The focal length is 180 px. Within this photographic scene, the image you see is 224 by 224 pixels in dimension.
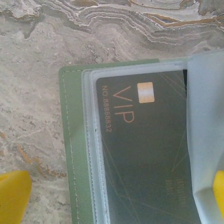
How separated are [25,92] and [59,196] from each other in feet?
0.215

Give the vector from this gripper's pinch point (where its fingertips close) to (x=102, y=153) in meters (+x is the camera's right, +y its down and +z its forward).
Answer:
(-0.010, -0.013, 0.006)

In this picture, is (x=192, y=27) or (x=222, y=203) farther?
(x=192, y=27)

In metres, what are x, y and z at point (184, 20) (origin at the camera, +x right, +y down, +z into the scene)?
(0.045, -0.057, 0.112)

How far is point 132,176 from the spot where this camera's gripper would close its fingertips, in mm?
7

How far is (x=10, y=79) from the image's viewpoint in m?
0.115

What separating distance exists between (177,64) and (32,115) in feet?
0.294

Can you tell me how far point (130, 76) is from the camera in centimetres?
10.1

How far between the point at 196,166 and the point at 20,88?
0.111 meters

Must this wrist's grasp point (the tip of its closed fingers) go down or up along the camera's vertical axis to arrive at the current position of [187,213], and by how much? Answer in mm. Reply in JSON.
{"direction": "down", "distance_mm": 18}

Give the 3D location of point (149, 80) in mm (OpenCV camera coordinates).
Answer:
(21, -18, 100)

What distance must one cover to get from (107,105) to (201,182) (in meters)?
0.064

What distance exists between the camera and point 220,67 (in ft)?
0.292

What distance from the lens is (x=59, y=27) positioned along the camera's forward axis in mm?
117

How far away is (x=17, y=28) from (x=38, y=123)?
62 millimetres

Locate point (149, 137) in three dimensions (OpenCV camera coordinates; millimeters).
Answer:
(20, 14, 97)

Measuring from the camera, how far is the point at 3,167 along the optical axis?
0.362 ft

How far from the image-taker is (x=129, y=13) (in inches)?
4.52

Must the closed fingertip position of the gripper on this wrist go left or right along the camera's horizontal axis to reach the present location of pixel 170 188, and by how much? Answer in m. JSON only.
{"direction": "right", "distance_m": 0.026}

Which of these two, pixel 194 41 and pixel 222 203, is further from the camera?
pixel 194 41

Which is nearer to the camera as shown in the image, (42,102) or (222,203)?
(222,203)

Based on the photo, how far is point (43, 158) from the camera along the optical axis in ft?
0.359

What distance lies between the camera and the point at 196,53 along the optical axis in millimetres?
110

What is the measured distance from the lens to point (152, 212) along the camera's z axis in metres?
0.094

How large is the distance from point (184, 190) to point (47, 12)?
0.134 meters
